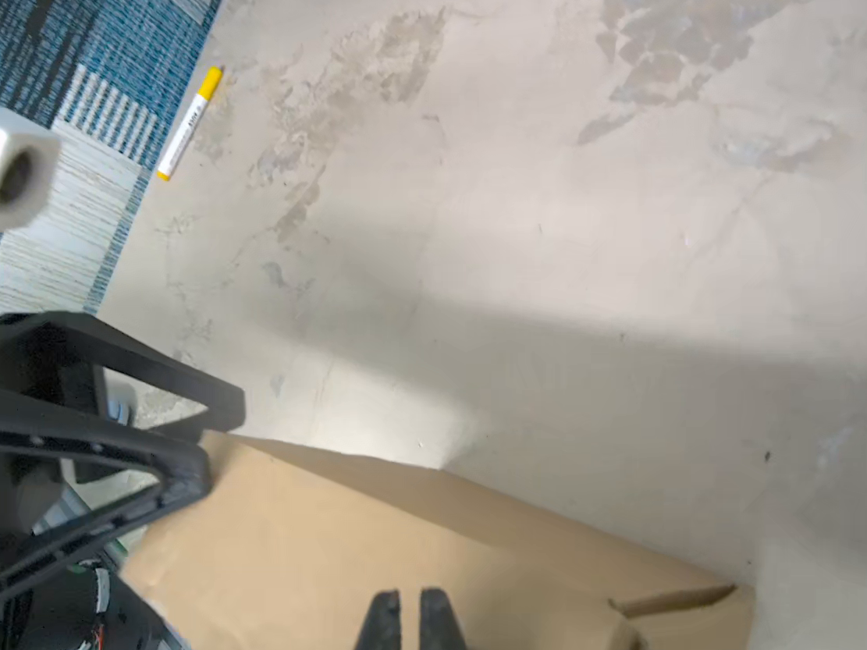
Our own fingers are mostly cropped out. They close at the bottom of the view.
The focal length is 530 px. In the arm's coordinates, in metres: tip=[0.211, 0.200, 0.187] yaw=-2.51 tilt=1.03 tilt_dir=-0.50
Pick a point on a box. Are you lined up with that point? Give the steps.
Box: pixel (605, 633)
Going straight down, the gripper lands at: (465, 623)
Error right in the picture ≈ 0.029 m
Error up in the picture ≈ -0.001 m
Picture right, in the arm's axes = (cos(yaw), sin(yaw)) = (cos(-2.51), sin(-2.51)) = (-0.807, -0.590)
Picture up, in the arm's axes = (-sin(yaw), cos(yaw)) = (0.590, -0.807)
Move = error right × picture right + error up × picture up = 0.029 × (-0.807, -0.590) + (-0.001) × (0.590, -0.807) = (-0.024, -0.016) m
Target = tip + move = (0.211, 0.200) + (-0.024, -0.016) = (0.187, 0.184) m
Length of the move = √((-0.024)² + (-0.016)²) = 0.029 m
Lined up (within 0.02 m)? 0.029 ≥ 0.02, so no
